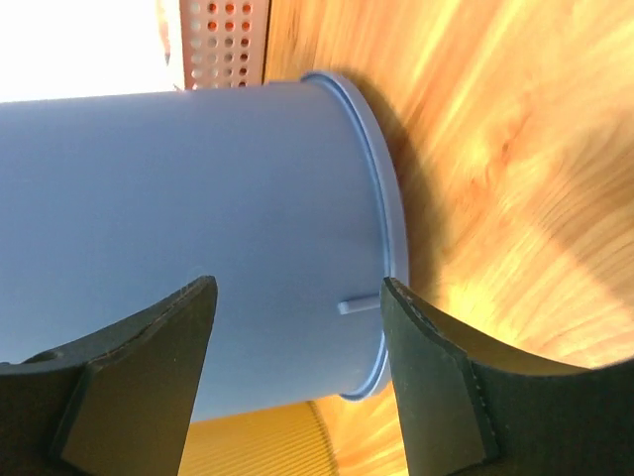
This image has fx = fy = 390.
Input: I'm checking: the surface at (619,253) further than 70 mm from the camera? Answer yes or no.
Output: Yes.
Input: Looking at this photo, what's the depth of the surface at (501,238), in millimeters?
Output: 164
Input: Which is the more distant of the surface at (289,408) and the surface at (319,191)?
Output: surface at (289,408)
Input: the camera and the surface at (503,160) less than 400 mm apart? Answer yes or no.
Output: Yes.
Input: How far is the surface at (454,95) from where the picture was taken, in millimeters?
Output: 172
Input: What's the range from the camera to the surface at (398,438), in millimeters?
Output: 285
